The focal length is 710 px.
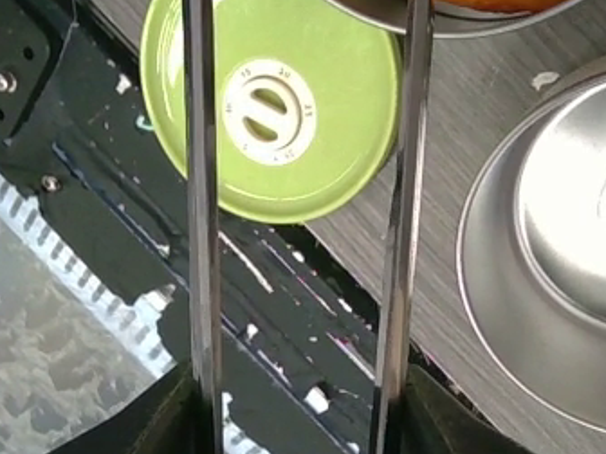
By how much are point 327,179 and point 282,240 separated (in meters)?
0.048

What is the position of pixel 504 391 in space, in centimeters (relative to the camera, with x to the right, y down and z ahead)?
(8.8, 7.2, 30.2)

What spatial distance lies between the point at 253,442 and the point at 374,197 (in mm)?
159

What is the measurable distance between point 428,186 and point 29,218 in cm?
22.3

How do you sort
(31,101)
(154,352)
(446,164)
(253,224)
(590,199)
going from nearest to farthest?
(590,199) → (446,164) → (253,224) → (31,101) → (154,352)

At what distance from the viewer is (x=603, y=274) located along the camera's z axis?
0.855 ft

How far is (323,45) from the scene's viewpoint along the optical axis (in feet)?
0.901

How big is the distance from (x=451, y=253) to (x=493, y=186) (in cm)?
6.3

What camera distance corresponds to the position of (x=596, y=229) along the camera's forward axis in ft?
0.843

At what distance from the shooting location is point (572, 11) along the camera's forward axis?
244mm

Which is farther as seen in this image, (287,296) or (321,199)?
(287,296)

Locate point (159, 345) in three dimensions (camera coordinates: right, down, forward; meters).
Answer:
(-0.077, 0.064, 0.378)

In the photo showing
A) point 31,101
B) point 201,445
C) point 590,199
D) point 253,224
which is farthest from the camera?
point 31,101

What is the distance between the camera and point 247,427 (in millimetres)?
371

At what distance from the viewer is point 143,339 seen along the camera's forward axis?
38.2 cm

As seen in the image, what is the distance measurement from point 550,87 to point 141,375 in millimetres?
262

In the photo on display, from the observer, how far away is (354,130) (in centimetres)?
28.0

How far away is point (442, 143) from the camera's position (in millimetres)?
279

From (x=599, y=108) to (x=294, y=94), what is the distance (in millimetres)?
113

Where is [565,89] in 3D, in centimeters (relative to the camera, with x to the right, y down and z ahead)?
(7.1, -3.7, 19.4)

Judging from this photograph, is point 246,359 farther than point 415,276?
Yes

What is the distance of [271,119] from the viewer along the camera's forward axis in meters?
0.293
